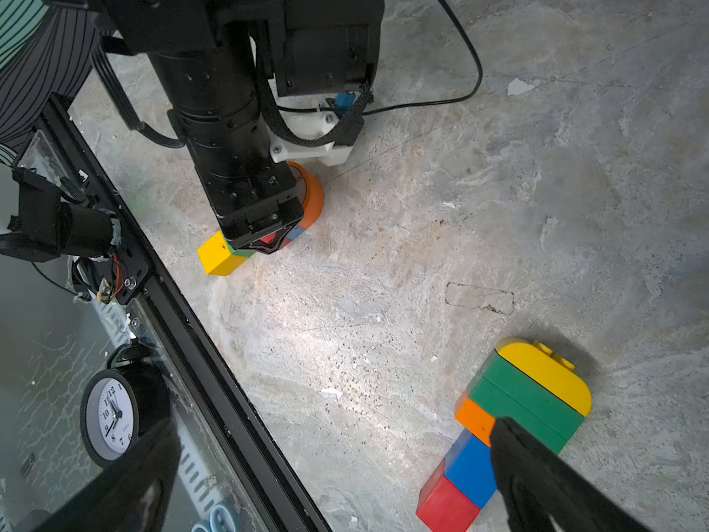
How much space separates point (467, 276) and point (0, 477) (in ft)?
2.482

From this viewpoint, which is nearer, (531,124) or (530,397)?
(530,397)

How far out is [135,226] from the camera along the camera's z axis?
0.417 metres

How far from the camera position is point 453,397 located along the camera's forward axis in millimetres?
285

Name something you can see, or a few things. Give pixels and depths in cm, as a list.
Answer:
- orange round-topped brick [311, 197]: 31.3 cm

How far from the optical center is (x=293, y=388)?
329 millimetres

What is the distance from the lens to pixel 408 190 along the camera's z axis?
0.312 metres

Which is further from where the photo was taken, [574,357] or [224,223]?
[574,357]

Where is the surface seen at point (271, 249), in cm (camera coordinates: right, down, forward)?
(-8.4, -1.5, 31.0)

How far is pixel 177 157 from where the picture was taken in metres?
0.406

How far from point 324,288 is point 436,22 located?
0.275 meters

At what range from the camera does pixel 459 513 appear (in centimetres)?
24.7

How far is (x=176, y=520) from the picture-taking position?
352 mm

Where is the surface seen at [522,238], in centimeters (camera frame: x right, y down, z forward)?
(14.1, -2.2, 28.0)

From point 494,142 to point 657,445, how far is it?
0.245 m

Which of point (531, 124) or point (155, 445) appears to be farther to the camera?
point (531, 124)

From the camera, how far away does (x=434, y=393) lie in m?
0.289

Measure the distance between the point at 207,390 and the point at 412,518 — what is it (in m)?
0.244
